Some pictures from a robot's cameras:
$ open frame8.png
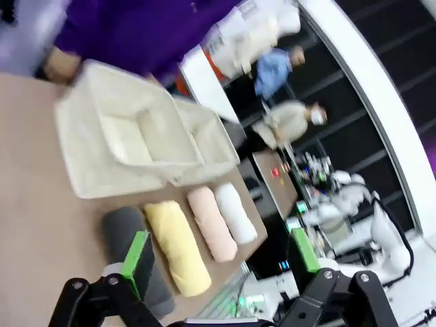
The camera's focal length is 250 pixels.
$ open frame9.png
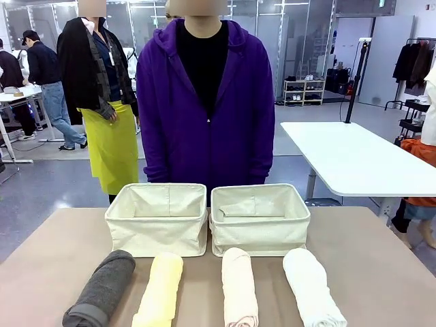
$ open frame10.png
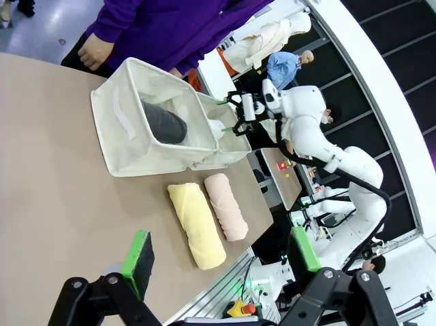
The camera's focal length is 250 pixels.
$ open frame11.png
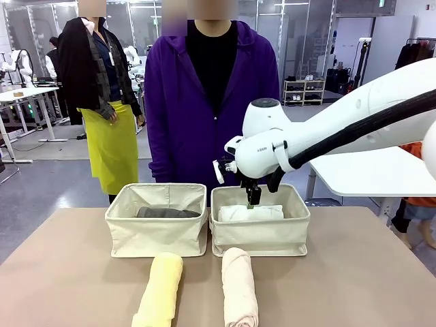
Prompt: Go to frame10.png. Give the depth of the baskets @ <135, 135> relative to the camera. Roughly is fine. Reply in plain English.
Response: I'd estimate 448 mm.

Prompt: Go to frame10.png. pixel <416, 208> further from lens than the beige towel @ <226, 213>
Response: yes

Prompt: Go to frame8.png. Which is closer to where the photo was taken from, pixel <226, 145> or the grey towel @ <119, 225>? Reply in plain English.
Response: Pretty sure it's the grey towel @ <119, 225>.

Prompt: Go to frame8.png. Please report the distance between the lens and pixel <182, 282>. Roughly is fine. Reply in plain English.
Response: I'd estimate 489 mm.

